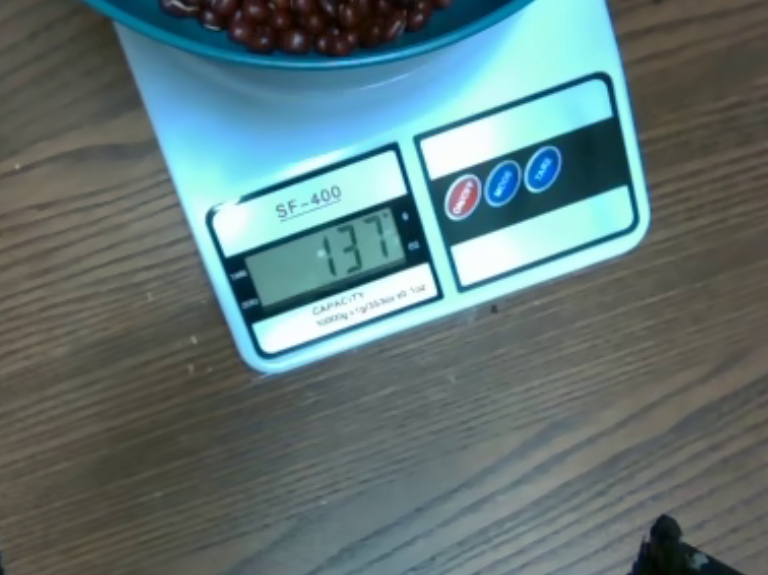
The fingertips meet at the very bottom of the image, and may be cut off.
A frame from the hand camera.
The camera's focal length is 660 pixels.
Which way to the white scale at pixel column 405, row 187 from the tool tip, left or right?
right
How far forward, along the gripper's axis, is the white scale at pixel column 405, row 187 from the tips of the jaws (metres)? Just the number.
0.151
